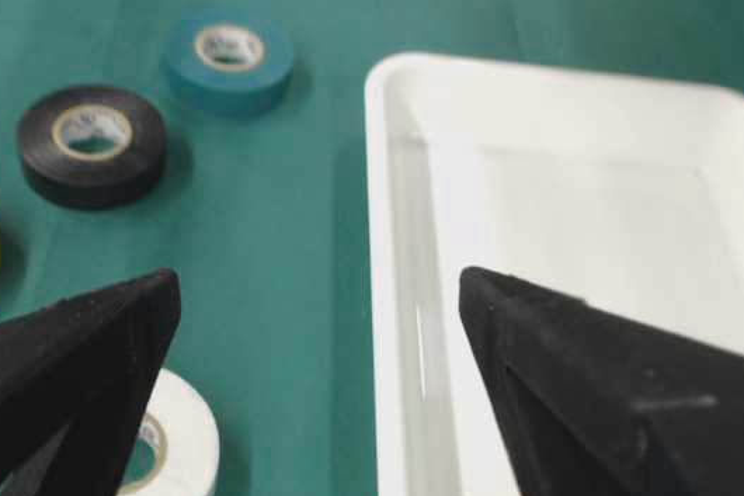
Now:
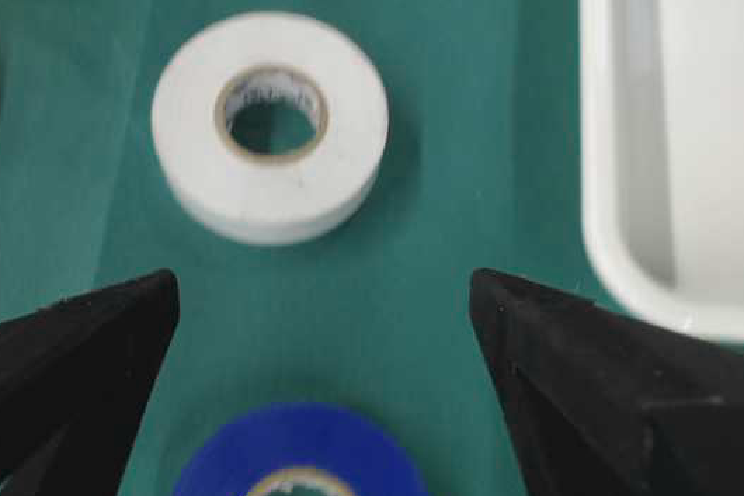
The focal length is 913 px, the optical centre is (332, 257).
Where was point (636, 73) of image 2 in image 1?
[430, 401]
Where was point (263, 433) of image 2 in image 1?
out of view
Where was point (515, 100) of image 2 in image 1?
[331, 428]
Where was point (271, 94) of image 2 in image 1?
hidden
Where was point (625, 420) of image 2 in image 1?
on the gripper
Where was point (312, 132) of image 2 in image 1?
[154, 463]
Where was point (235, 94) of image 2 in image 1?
hidden
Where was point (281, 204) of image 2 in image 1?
out of view
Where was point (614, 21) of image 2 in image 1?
[398, 363]
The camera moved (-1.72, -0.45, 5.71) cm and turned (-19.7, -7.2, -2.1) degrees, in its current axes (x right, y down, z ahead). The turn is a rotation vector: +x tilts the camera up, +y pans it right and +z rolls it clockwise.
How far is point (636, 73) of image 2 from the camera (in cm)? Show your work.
Same point in image 1: (430, 401)
Lens distortion: small
Corrected for the turn = (430, 401) rotated by (19.7, 7.2, 2.1) degrees = (550, 89)
Parallax in x = 550 - 636 = -86 px
Pixels from centre = 550 - 332 = 218 px
Depth = (focal length * move right - pixels from centre * move ahead) / parallax = (913 * (-1.72) - 218 * 5.71) / (-86) = (-1570.36 - 1244.78) / (-86) = -2815.14 / (-86) = 32.7 cm
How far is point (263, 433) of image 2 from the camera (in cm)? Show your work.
Same point in image 1: out of view, so can't triangulate
Depth by eye: about 26.1 cm
